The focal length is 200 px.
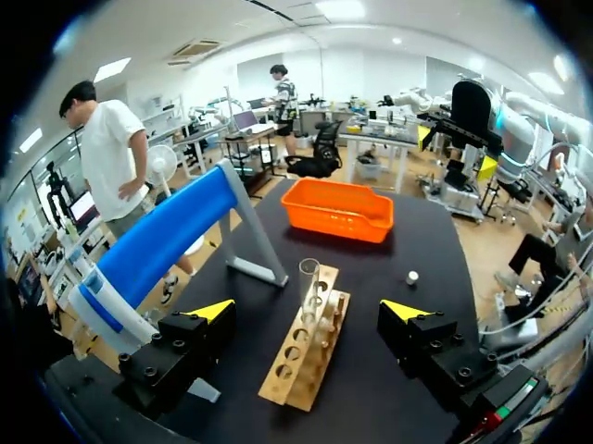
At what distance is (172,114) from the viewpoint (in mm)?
3240

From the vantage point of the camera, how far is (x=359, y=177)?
2539 mm

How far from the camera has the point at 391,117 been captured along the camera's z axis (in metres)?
2.099

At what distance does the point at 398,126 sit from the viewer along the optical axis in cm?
186.9

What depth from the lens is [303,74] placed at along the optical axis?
3.963m

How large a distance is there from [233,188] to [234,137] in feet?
6.024

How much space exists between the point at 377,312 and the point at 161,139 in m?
4.880

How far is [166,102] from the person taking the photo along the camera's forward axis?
292.0 cm

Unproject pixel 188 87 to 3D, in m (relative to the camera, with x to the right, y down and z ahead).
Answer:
(-2.979, -3.666, 3.295)

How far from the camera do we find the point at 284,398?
0.179 meters

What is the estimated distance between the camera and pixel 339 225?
1.630 ft

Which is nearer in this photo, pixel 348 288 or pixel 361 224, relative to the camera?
pixel 348 288

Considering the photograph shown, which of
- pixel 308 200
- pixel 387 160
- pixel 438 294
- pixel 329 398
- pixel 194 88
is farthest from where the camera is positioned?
pixel 194 88

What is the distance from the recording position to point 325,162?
5.947ft

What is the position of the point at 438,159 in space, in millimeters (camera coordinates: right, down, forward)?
(2834, -1541, 3303)

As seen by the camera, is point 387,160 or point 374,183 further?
point 387,160

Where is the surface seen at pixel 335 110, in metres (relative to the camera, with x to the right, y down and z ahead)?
(0.614, -2.493, 3.466)

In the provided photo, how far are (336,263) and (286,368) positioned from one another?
284 mm

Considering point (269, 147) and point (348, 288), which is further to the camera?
point (269, 147)

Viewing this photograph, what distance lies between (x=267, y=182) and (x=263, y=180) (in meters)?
0.058

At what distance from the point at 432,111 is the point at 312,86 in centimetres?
417.8

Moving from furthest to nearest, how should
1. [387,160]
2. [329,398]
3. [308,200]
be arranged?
[387,160] > [308,200] > [329,398]

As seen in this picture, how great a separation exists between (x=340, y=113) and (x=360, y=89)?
1299 mm
